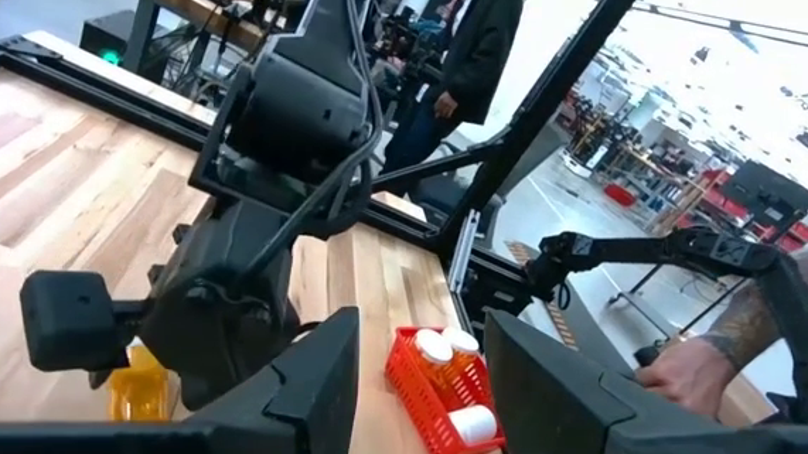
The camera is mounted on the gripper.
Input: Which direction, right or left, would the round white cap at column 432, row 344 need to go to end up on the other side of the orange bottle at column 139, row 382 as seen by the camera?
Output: left
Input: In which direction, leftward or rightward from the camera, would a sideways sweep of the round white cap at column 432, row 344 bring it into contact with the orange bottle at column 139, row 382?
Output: leftward
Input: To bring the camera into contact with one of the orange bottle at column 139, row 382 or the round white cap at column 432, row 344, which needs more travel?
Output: the round white cap
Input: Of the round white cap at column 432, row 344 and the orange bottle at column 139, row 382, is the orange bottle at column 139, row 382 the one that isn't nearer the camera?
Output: no
